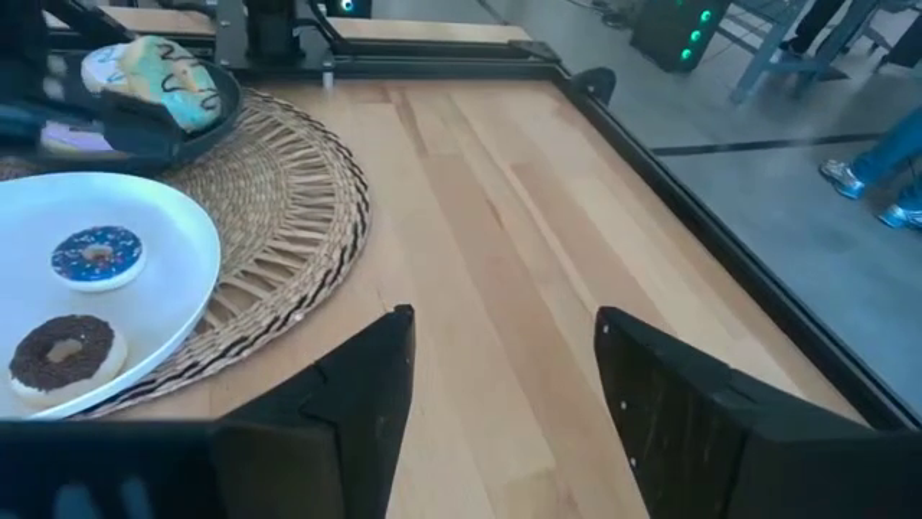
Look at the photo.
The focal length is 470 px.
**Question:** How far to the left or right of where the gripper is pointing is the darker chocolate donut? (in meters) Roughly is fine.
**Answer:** Left 0.22 meters

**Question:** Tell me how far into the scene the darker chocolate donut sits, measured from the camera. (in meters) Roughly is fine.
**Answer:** About 0.25 meters

